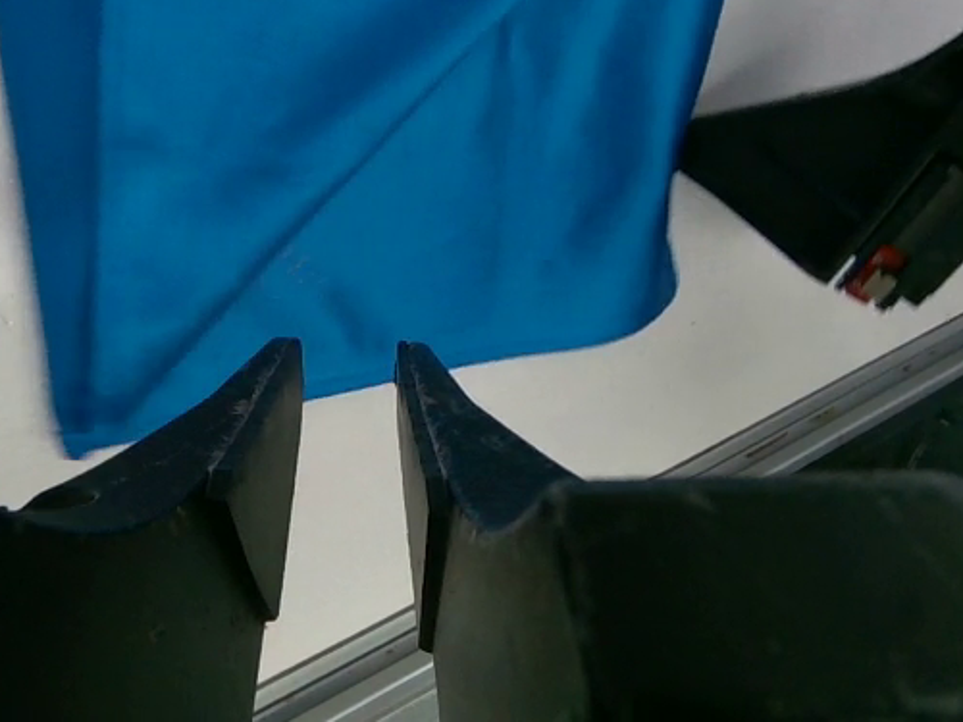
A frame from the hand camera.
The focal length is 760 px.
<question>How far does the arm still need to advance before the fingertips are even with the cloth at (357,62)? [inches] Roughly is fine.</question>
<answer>approximately 4 inches</answer>
